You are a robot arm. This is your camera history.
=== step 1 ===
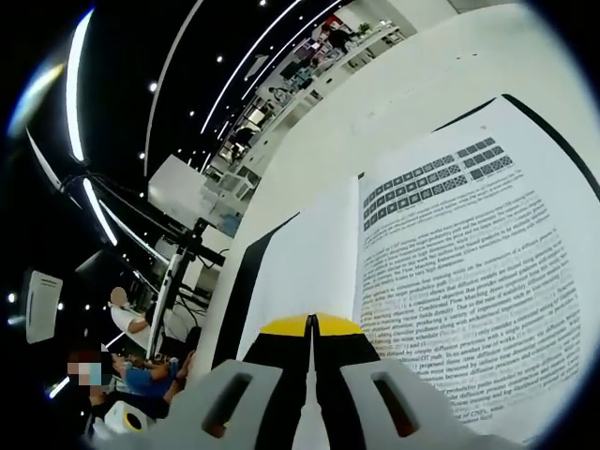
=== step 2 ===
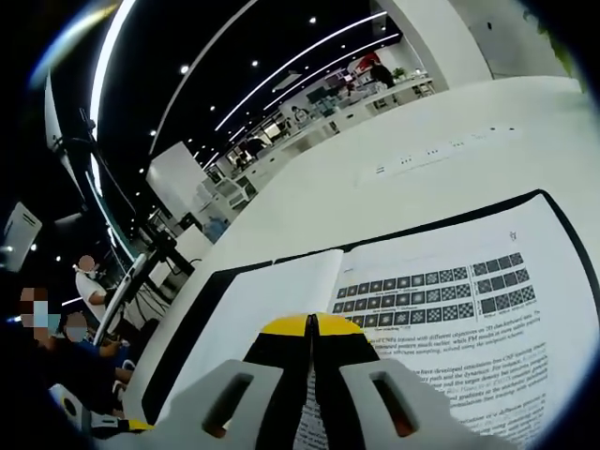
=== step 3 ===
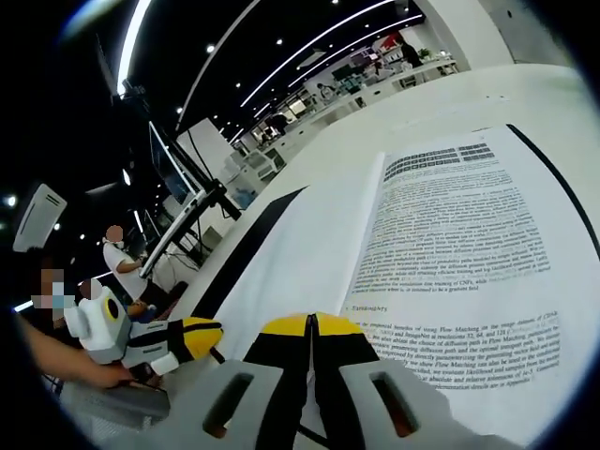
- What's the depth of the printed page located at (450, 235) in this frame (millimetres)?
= 103
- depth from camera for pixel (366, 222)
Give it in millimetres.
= 172
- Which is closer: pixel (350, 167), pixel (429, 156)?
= pixel (429, 156)
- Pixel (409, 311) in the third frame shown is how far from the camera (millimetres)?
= 90
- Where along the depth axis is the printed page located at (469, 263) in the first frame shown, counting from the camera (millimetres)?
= 75
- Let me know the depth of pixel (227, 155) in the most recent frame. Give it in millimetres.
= 4320
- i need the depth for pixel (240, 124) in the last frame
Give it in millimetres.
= 4938
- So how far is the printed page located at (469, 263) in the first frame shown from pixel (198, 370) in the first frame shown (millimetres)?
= 497
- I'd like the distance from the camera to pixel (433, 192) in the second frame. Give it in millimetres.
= 166
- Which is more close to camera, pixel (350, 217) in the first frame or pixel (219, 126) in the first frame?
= pixel (350, 217) in the first frame
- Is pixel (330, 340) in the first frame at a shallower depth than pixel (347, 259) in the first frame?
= yes
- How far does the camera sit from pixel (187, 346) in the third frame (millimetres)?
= 152
